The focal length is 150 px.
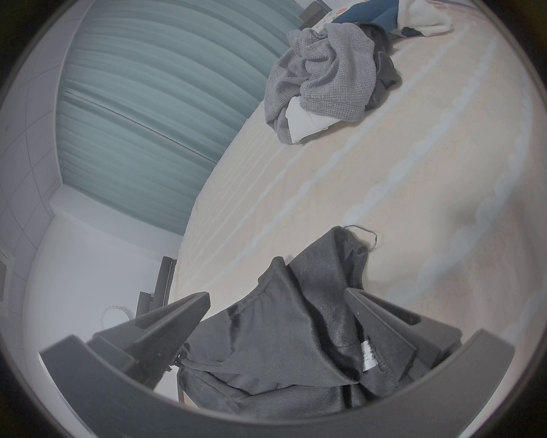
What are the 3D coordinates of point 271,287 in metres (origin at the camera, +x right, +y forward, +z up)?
(-0.001, 0.165, -0.080)

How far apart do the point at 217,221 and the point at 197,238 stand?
269mm

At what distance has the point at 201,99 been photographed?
40.12 inches

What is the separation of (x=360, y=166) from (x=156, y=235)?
2.792 meters

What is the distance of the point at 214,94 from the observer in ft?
3.313

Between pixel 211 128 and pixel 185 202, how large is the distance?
3.496 feet

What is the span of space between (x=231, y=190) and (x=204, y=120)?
3.943ft

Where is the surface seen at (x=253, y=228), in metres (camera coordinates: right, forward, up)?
(-0.033, 0.257, -0.016)

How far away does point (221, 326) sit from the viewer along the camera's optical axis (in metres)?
0.219

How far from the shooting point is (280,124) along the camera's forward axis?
0.826 feet

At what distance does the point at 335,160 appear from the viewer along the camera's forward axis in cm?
16.8

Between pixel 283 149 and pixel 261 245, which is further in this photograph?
pixel 283 149

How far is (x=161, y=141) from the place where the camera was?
1.206 metres

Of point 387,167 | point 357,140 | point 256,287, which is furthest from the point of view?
point 256,287

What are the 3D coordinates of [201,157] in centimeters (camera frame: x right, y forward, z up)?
(-76.6, 142.7, 66.0)

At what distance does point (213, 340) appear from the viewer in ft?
0.732

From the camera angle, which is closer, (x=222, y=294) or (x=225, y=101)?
(x=222, y=294)

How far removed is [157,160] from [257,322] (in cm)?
191.3

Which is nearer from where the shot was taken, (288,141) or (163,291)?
(288,141)

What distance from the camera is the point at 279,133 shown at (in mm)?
262

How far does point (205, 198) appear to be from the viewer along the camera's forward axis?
3.005 feet

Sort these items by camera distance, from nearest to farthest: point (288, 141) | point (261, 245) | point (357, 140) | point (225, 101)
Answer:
point (357, 140) → point (261, 245) → point (288, 141) → point (225, 101)

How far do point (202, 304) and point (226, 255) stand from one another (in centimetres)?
23.4
